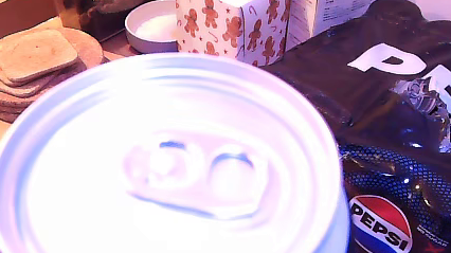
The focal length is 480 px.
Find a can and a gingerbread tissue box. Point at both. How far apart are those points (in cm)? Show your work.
Can: pixel (168, 248), depth ≈ 7.8 cm
Gingerbread tissue box: pixel (222, 20), depth ≈ 58.2 cm
Offset in the image plane ≈ 22.5 cm
Depth offset = 58.2 − 7.8 = 50.4 cm
Distance = √(offset in the image plane² + depth offset²) = √(22.5² + 50.4²) = 55.2 cm
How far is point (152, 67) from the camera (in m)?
0.104
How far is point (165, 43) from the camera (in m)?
0.698
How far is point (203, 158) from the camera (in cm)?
9.0
